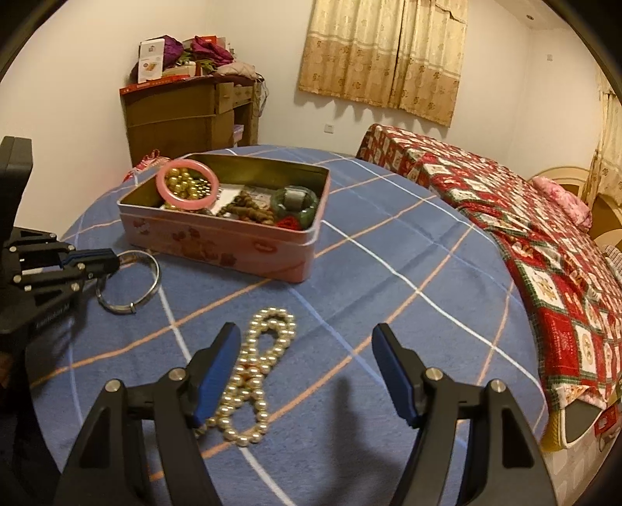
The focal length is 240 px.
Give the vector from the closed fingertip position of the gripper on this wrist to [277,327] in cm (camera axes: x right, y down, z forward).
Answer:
(-1.9, 0.5, 2.7)

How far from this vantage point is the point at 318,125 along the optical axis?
202.2cm

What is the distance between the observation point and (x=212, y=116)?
3.139ft

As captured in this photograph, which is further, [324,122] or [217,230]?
[324,122]

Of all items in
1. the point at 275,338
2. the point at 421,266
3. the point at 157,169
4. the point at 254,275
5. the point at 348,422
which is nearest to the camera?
the point at 348,422

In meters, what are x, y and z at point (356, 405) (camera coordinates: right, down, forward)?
(0.032, 0.084, 0.123)

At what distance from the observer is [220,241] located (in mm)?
179

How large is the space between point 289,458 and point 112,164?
1488mm

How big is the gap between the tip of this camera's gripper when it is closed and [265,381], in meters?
0.04

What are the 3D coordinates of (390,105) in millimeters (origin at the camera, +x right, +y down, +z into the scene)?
(813, -1489, 1743)

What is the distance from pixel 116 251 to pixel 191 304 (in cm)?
12.3

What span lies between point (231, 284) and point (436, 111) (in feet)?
8.31

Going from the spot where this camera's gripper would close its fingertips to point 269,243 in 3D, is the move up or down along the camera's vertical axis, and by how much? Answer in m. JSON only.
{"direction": "up", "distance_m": 0.052}

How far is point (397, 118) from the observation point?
1.89 m

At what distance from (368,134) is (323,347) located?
1.52 metres

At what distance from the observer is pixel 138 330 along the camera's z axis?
0.457 ft

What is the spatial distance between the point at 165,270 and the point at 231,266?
0.06m

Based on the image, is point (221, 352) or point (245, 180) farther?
point (245, 180)

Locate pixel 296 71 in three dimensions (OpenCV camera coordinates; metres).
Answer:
(-0.065, -1.769, 1.638)

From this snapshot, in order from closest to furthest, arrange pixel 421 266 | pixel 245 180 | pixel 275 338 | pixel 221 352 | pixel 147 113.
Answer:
1. pixel 221 352
2. pixel 275 338
3. pixel 421 266
4. pixel 245 180
5. pixel 147 113

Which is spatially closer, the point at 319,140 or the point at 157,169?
the point at 157,169

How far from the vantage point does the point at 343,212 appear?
0.952ft

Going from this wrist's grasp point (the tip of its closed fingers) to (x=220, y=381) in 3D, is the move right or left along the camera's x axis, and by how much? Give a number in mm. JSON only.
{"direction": "left", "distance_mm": 34}

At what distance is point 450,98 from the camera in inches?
61.34

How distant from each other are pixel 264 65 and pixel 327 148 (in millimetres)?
1061

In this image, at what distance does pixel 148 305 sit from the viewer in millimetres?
157

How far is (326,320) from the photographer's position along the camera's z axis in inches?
6.69
